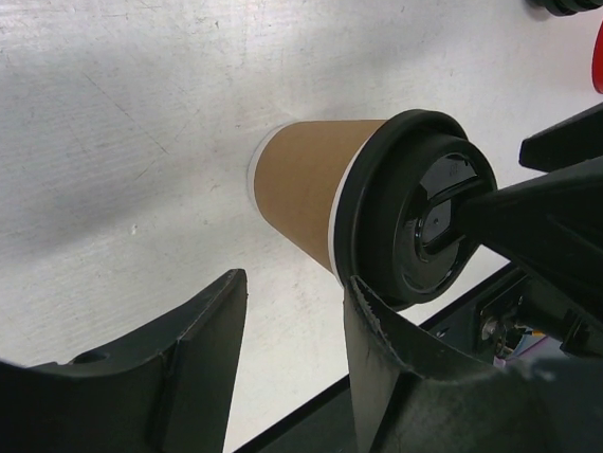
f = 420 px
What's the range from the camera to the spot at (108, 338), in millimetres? Depth: 214 millimetres.
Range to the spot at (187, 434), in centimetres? It's about 8.3 centimetres away.
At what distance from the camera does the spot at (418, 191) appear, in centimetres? The spot at (418, 191) sits about 15.2 centimetres away.
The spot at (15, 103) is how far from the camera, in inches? Close to 6.5 inches.
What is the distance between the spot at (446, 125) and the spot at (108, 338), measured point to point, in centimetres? My estimate is 19.3 centimetres.
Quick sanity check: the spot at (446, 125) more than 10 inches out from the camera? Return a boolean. False
